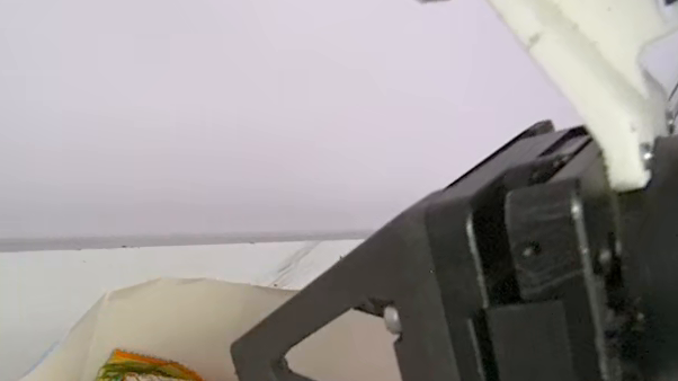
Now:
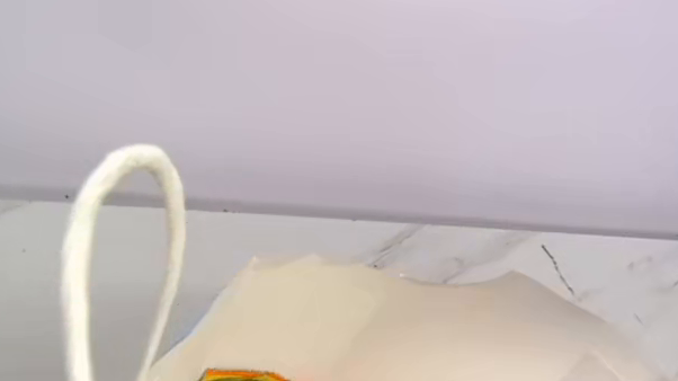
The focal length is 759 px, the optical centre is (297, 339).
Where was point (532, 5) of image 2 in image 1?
[397, 24]
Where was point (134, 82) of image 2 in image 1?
[17, 129]
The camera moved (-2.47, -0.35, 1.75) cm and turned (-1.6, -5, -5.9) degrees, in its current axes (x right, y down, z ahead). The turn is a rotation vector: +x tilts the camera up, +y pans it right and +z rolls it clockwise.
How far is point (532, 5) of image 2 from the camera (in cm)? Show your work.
In image 1: (397, 24)
Lens distortion: small, but non-square pixels can throw off triangulation
Depth ≈ 66.5 cm
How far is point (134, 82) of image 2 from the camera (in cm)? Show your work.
In image 1: (17, 129)
Lens distortion: small, but non-square pixels can throw off triangulation
Depth ≈ 62.0 cm
